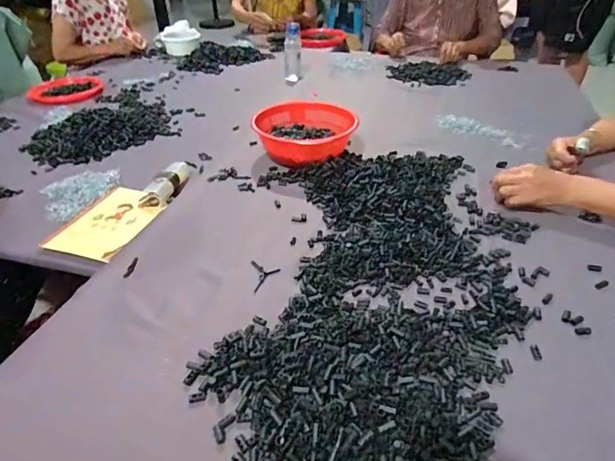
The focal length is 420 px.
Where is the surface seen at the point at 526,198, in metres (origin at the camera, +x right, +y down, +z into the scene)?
(0.404, -0.059, 0.778)

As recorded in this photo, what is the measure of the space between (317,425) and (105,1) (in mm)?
2266

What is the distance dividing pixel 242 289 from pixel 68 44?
6.089 ft

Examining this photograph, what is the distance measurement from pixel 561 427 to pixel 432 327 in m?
0.172

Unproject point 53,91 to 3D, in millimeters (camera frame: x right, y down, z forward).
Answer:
(-910, -498, 1511)

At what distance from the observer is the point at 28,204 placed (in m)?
0.876

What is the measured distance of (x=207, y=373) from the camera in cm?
50.7

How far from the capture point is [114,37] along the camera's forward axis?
6.833ft

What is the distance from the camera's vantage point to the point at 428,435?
0.430m

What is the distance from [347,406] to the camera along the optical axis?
45.1 centimetres

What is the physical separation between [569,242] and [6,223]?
1054 mm

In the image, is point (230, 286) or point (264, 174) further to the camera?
point (264, 174)

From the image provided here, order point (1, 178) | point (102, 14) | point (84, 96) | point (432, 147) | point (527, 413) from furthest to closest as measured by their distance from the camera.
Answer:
point (102, 14) → point (84, 96) → point (1, 178) → point (432, 147) → point (527, 413)

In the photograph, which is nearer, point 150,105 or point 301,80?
point 150,105

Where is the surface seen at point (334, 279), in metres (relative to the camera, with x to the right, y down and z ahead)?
(0.041, 0.075, 0.639)

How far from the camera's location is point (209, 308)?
59.8cm

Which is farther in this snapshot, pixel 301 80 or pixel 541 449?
pixel 301 80

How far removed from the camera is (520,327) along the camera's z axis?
0.570 metres

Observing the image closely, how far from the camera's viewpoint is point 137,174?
1.022 metres

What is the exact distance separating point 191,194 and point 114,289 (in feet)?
0.995

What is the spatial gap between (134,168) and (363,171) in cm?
56.8

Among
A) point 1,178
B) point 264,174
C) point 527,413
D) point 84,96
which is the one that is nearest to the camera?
point 527,413

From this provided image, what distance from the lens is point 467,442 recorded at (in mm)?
436
